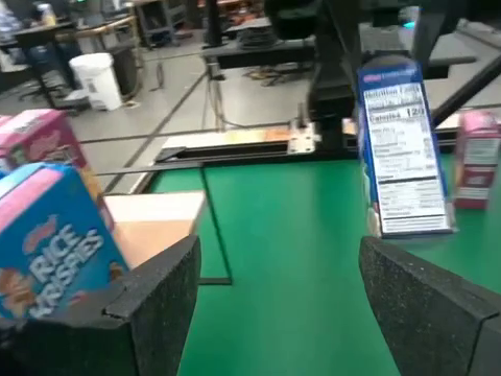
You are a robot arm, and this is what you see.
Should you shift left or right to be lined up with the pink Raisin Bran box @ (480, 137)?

Should be right.

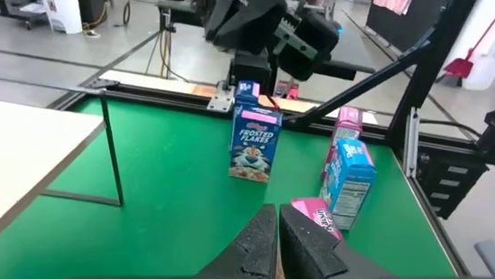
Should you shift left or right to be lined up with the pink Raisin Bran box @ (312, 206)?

Should be right.

